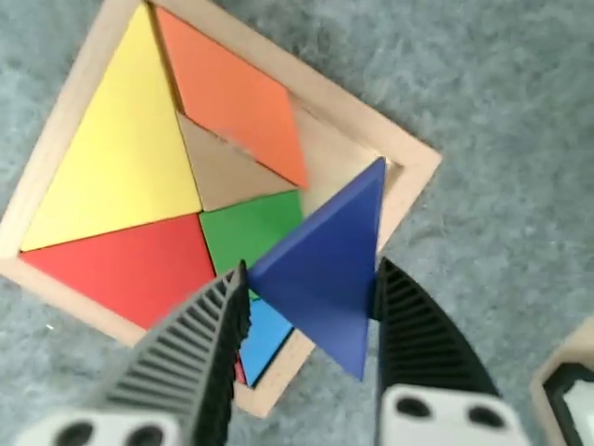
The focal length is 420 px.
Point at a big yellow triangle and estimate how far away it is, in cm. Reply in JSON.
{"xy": [122, 158], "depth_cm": 13.4}
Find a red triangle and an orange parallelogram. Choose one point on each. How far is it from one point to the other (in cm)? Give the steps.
Red triangle: at (125, 271), depth ~ 14.7 cm
Orange parallelogram: at (237, 93), depth ~ 12.6 cm
Offset in the image plane ~ 6.9 cm
Depth offset = 14.7 - 12.6 = 2.1 cm
Distance = sqrt(offset in the image plane**2 + depth offset**2) = sqrt(6.9**2 + 2.1**2) = 7.2 cm
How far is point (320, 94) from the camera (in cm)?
12.8
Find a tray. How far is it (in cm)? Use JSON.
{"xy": [410, 156], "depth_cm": 13.5}
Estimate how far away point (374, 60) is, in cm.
12.9
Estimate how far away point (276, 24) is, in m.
0.127
